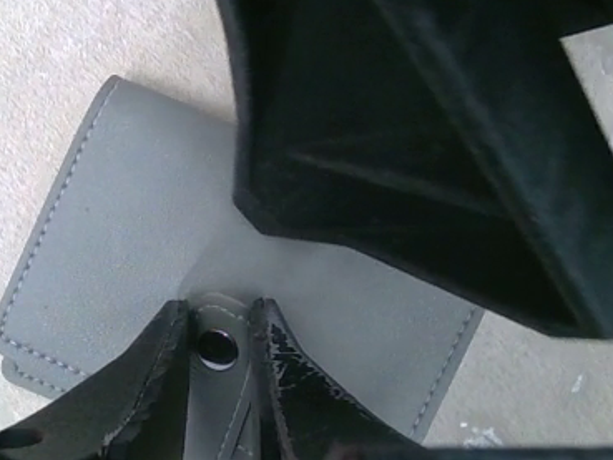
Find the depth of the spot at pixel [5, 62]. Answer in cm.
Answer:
I'd estimate 15.8 cm.
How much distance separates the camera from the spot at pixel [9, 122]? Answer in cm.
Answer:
Around 15.9 cm.
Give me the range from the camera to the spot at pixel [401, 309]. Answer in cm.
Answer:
Looks like 15.9 cm.
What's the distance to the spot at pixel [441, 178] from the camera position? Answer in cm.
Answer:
It's 8.4 cm away.
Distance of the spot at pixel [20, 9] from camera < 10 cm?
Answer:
nope
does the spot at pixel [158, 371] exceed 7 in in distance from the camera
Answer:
nope
